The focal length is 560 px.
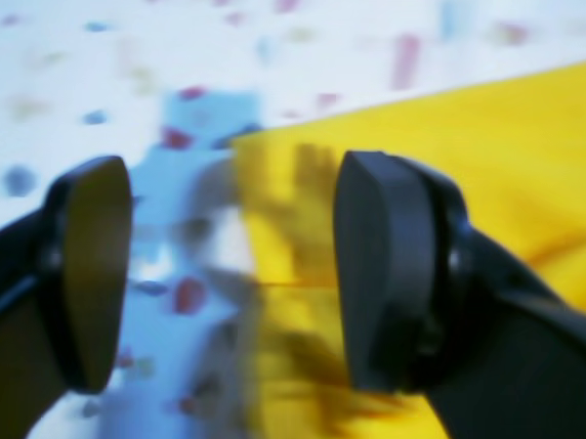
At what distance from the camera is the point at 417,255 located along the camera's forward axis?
0.274 ft

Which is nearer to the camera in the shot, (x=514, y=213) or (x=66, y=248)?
(x=66, y=248)

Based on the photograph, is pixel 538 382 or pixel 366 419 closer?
pixel 538 382

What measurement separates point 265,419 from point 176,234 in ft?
0.24

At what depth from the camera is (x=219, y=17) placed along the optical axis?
0.685ft

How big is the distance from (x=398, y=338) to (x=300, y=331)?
0.10 metres

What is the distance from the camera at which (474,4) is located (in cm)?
19.6

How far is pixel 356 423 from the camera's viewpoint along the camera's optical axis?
7.00 inches

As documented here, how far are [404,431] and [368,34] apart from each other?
13.5 cm

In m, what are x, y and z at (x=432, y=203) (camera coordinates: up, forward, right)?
(0.002, 0.087, 0.021)

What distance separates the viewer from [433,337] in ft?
0.28

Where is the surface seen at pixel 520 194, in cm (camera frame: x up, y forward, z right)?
(0.7, 18.0, 7.0)

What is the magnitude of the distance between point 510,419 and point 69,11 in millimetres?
214

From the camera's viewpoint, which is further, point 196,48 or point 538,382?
point 196,48

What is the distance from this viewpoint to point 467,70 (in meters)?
0.20

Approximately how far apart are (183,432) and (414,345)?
135mm

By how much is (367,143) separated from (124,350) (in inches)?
4.54

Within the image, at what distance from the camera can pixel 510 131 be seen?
7.27 inches

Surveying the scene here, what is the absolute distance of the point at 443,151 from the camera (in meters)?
0.19

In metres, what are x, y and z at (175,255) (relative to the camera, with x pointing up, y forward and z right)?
(-0.013, 0.203, -0.044)

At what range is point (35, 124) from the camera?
0.704ft
